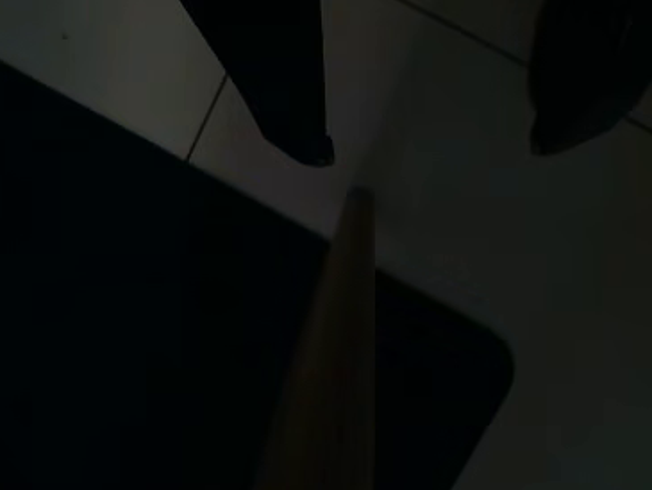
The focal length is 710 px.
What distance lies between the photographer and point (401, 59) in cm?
66.6

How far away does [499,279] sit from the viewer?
2.203ft

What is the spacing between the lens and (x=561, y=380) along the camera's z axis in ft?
2.204

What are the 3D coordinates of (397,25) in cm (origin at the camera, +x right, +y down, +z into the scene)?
(6.8, -20.7, 66.2)

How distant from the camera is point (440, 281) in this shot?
68.4 cm

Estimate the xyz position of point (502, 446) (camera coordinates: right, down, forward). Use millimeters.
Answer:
(175, 199, 693)

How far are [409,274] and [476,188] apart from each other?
0.105 meters

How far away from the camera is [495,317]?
2.221 feet

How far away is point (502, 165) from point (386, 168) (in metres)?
0.110

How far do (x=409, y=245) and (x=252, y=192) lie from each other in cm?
16.7

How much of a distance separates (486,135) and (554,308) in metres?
0.177

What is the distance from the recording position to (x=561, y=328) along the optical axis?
66.5cm

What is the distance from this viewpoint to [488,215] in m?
0.665

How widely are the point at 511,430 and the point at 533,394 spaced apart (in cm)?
4.3

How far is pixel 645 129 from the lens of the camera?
0.623 metres

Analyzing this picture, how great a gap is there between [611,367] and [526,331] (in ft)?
0.288

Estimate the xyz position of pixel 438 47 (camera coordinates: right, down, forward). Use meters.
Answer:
(0.105, -0.186, 0.656)

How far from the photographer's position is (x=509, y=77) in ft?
2.114
